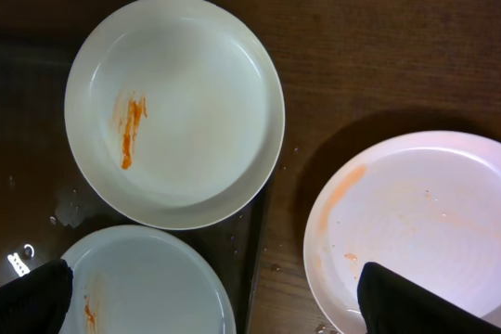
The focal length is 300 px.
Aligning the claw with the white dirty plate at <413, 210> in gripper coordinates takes 6.3 in to the right and 2.4 in down.
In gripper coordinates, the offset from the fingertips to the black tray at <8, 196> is 8.5 in to the left, 3.5 in down and 7.8 in forward.
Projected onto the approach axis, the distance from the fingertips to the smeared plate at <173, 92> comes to 7.5 in.
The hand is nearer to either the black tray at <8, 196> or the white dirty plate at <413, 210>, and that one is the white dirty plate.
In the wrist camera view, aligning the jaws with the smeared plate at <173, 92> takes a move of 1.4 in to the left and 0.8 in up.
